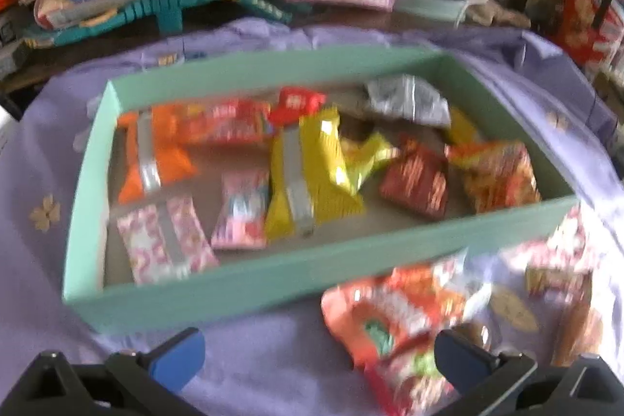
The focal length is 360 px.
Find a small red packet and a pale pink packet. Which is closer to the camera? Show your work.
Small red packet: at (414, 184), depth: about 28.3 cm
Pale pink packet: at (164, 238), depth: about 23.9 cm
Compare the depths: 23.9 < 28.3
Closer: pale pink packet
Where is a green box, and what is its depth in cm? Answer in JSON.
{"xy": [259, 282], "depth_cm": 19.8}
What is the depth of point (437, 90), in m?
0.401
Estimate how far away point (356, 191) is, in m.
0.276
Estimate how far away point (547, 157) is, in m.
0.271
